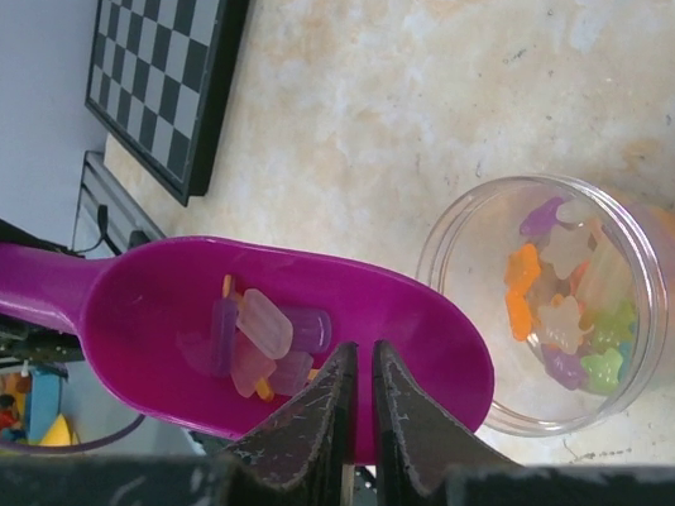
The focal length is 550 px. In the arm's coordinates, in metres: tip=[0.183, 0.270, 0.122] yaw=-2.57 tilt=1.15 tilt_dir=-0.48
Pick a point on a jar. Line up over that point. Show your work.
Jar: pixel (641, 291)
Going straight down, the gripper lands at: (444, 345)
Gap right in the image ~ 0.050 m
Gap up in the image ~ 0.017 m
Image right, in the arm's axes = (cos(yaw), sin(yaw)) = (cos(-2.57), sin(-2.57)) = (-0.841, -0.541)
Image up, in the arm's axes = (-sin(yaw), cos(yaw)) = (0.541, -0.841)
Move = gap right * image right + gap up * image up = 0.050 * (-0.841, -0.541) + 0.017 * (0.541, -0.841) = (-0.033, -0.041) m
Target = tip + move = (0.183, 0.270) + (-0.033, -0.041) = (0.150, 0.229) m
Distance to move = sqrt((-0.033)**2 + (-0.041)**2) = 0.053 m
Lined up before moving (within 0.02 m)? 0.053 >= 0.02, so no
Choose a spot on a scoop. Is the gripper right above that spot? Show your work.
Scoop: pixel (132, 300)
Going straight down, the gripper lands at: (444, 345)
Gap right in the image ~ -0.064 m
Gap up in the image ~ 0.014 m
Image right, in the arm's axes = (cos(yaw), sin(yaw)) = (cos(-2.57), sin(-2.57)) = (-0.841, -0.541)
Image up, in the arm's axes = (-sin(yaw), cos(yaw)) = (0.541, -0.841)
Move = gap right * image right + gap up * image up = -0.064 * (-0.841, -0.541) + 0.014 * (0.541, -0.841) = (0.061, 0.023) m
Target = tip + move = (0.183, 0.270) + (0.061, 0.023) = (0.244, 0.293) m
Distance to move = sqrt(0.061**2 + 0.023**2) = 0.065 m
Lined up (within 0.02 m)? 0.065 >= 0.02, so no
